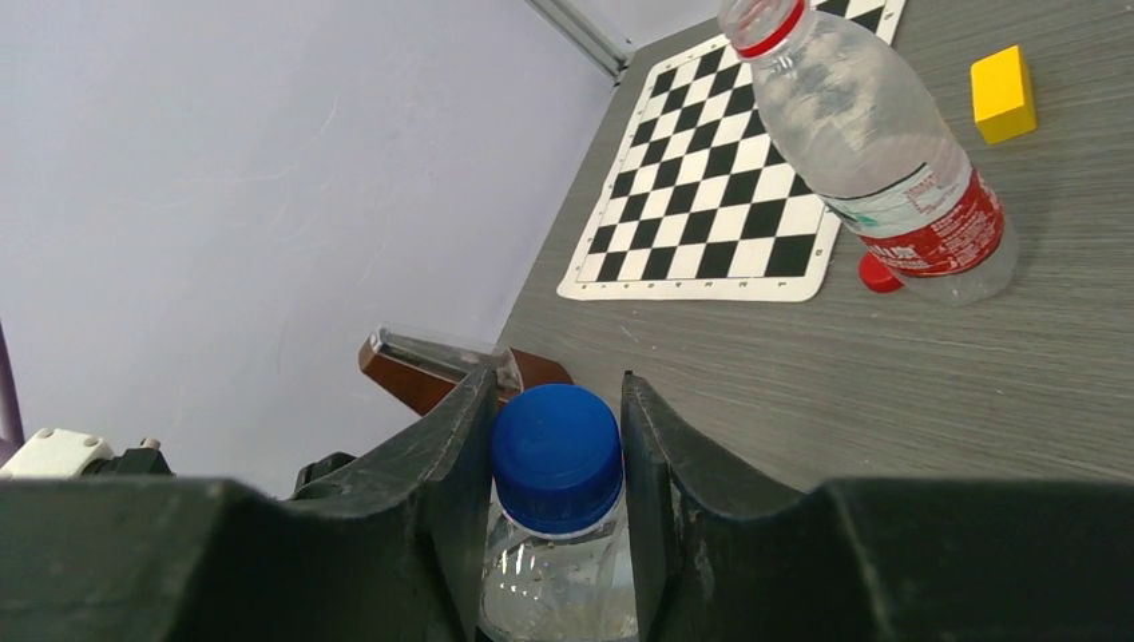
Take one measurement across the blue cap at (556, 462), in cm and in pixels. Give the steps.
Real size: about 3.2 cm
Endpoints: (545, 386), (568, 533)
Size in the image = sqrt((568 - 545)^2 + (533 - 386)^2) = 149 px
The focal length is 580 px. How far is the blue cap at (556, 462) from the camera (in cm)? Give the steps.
Distance from the camera = focal length * real size / size in the image = 580 * 3.2 / 149 = 12.5 cm
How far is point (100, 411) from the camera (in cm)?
60.8
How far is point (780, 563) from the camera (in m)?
0.045
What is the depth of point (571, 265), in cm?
69.4
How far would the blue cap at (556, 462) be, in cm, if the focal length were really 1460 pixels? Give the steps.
Distance from the camera = focal length * real size / size in the image = 1460 * 3.2 / 149 = 31.4 cm
